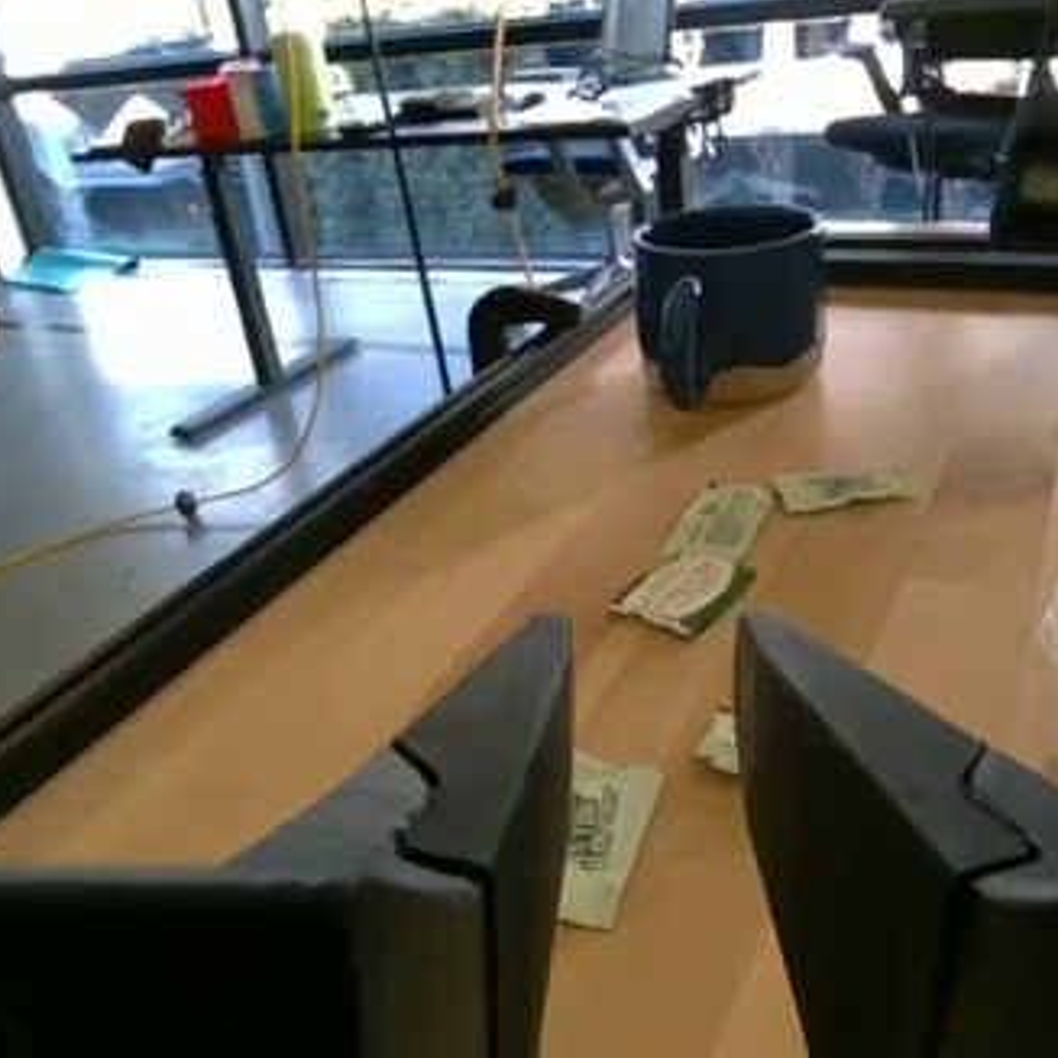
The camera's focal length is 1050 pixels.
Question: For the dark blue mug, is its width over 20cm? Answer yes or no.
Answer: No

